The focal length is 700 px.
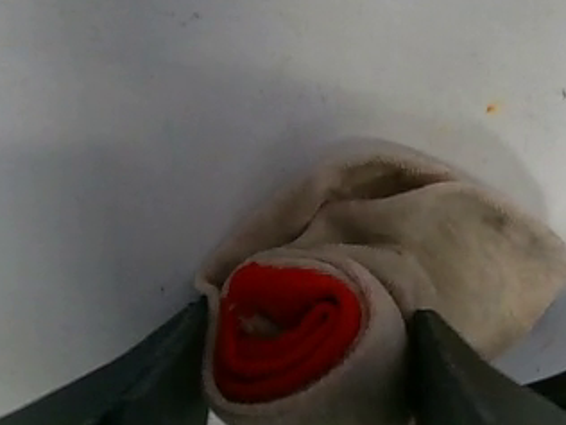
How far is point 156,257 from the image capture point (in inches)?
5.62

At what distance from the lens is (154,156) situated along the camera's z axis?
0.435ft

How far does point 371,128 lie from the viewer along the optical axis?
5.88 inches

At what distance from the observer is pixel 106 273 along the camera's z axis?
0.140 meters

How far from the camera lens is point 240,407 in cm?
12.6

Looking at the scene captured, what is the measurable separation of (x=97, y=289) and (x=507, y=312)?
98 millimetres

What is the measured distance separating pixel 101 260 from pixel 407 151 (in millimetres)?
69

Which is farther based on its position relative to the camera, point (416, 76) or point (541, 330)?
point (541, 330)

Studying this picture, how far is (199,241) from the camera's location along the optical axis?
145 mm

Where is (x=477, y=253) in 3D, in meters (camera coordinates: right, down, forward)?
(0.045, 0.010, 0.159)

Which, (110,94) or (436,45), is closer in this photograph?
(110,94)

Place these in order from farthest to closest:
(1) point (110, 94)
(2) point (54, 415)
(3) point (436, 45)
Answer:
(3) point (436, 45)
(1) point (110, 94)
(2) point (54, 415)

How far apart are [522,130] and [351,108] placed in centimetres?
5.0

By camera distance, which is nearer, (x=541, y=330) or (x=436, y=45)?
(x=436, y=45)

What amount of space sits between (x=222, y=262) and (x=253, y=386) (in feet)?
0.102

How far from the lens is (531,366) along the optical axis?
0.218m

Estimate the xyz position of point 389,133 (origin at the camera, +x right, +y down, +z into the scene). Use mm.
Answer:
(23, -17, 152)

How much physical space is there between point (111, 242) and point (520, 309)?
10.2 cm

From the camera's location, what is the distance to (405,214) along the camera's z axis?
0.148m

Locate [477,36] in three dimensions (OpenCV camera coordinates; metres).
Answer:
(0.042, -0.038, 0.150)

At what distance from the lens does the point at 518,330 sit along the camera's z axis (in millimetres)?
179

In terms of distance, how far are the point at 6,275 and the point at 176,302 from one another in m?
0.034

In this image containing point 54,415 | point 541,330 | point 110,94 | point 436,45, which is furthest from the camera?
point 541,330
